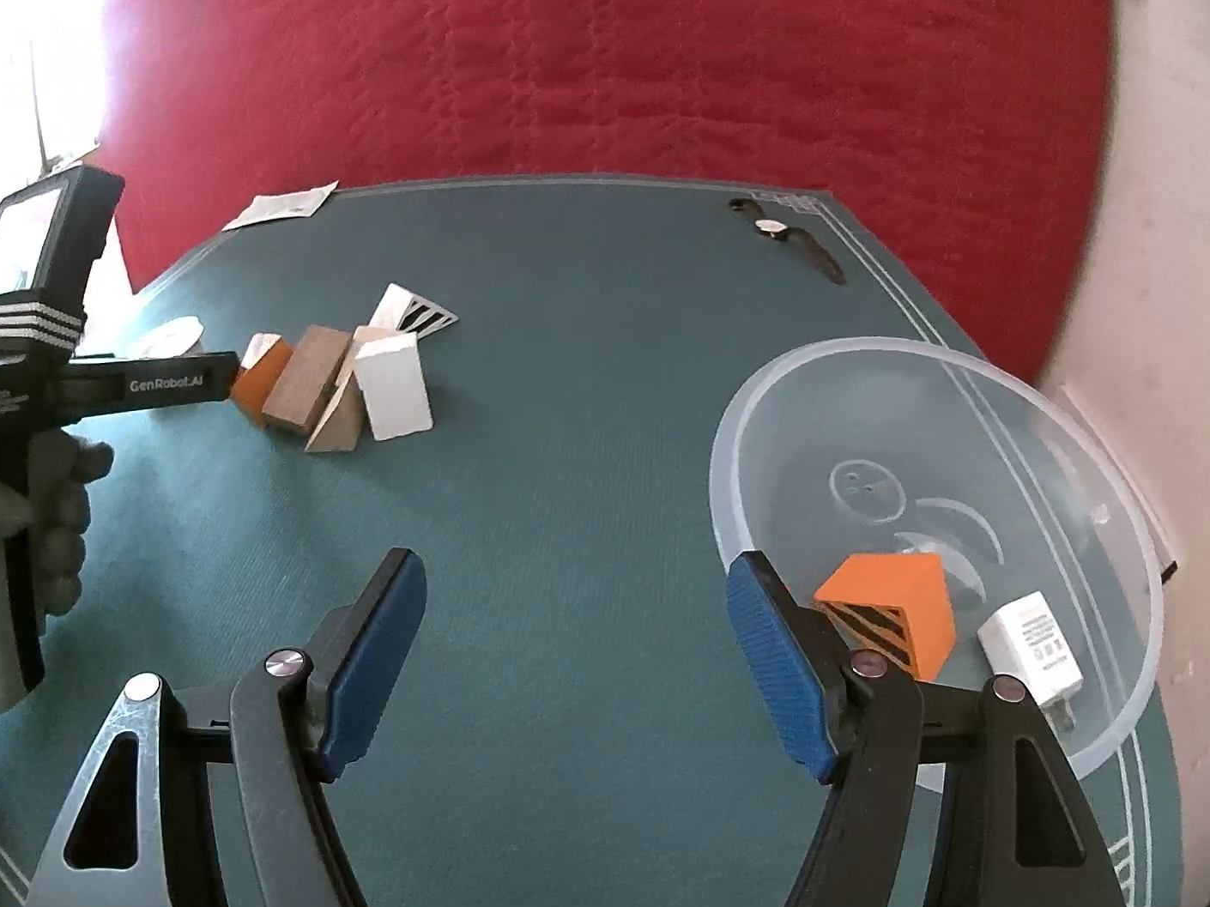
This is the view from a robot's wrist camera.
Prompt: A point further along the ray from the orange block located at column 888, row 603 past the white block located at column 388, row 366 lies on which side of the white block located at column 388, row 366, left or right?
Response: Left.

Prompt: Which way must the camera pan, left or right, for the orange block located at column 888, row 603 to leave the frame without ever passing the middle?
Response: Left.

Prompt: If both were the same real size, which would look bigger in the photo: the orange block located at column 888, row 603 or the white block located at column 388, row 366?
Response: The orange block.

